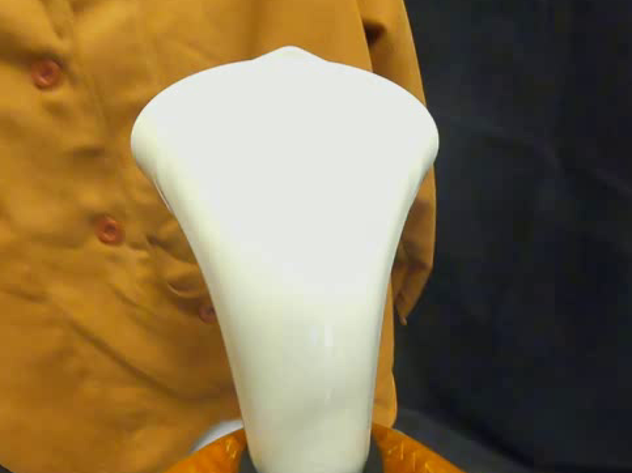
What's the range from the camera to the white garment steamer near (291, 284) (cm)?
I'd estimate 10.4 centimetres.
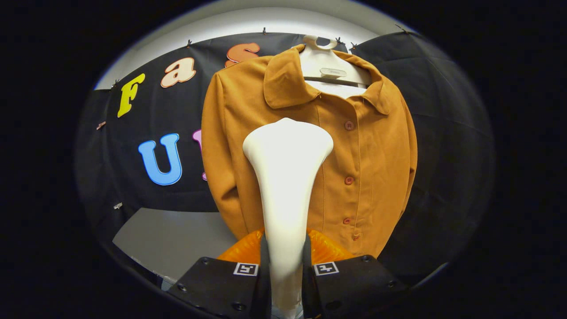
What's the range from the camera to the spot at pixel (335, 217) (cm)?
I'd estimate 23.3 centimetres.
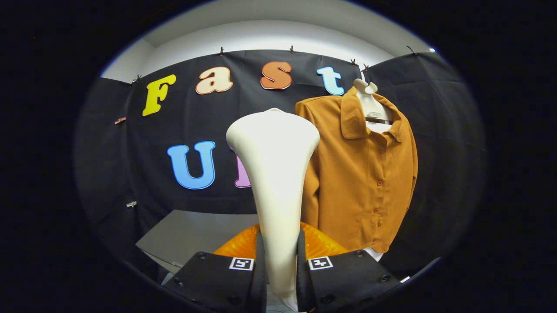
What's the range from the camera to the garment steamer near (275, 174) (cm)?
I'd estimate 10.6 centimetres.
